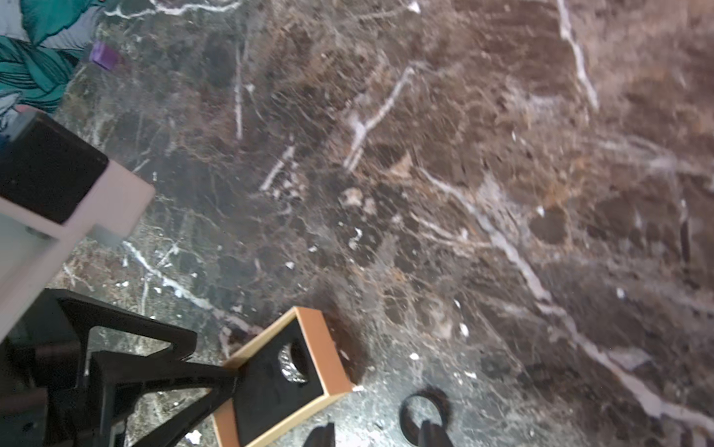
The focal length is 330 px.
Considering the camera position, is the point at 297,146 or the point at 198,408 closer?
the point at 198,408

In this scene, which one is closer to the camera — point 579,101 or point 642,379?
point 642,379

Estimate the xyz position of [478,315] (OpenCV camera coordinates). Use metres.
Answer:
(0.060, 0.043, 0.158)

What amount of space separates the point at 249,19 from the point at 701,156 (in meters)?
0.328

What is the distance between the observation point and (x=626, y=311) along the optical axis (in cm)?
13.1

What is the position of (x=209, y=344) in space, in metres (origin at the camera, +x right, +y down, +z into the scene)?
(-0.106, 0.082, 0.239)

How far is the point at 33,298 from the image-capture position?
12.7 cm

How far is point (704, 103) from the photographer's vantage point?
13.8 cm

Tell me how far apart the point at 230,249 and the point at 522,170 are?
202 mm

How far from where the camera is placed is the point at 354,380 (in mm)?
180

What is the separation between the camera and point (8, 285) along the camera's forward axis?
0.125 metres

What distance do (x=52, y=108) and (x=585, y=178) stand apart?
682 millimetres

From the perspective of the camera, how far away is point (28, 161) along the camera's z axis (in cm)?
12.3

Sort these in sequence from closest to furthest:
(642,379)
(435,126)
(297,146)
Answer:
(642,379) → (435,126) → (297,146)

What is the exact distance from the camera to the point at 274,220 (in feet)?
0.784

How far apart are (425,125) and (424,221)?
5.5 centimetres

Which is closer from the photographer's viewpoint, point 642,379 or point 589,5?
point 642,379

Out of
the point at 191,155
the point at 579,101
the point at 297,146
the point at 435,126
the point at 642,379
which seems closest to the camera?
the point at 642,379

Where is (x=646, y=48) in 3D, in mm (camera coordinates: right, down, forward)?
(133, -74, 154)

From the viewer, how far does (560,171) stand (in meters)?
0.158

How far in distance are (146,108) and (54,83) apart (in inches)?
10.79

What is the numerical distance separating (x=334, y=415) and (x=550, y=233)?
0.144 metres

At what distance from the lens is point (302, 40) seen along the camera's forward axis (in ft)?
0.894
